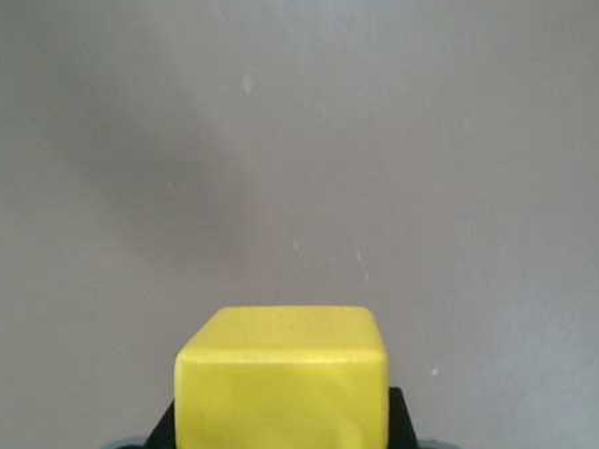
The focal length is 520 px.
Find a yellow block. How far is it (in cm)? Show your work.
Location: (282, 386)
Endpoints: (176, 426), (386, 426)
Span in the image = 386 - 176 = 210 px
Physical span ≈ 4.8 cm
Distance from the camera = focal length · physical span / span in the image = 520 · 4.8 / 210 = 11.9 cm
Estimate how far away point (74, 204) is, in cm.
28.6
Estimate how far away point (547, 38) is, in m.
0.280
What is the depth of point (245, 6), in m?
0.276
